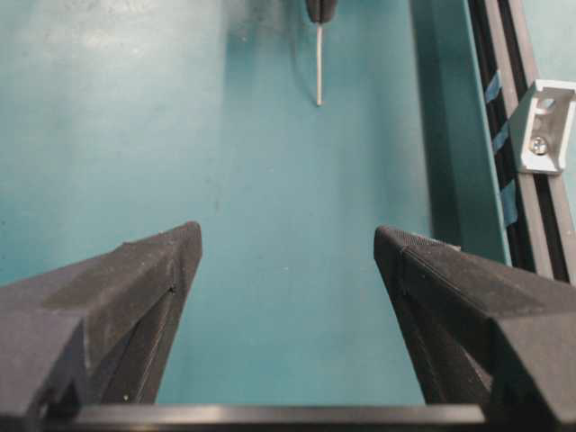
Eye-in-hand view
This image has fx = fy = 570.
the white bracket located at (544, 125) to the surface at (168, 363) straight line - 7.4 inches.
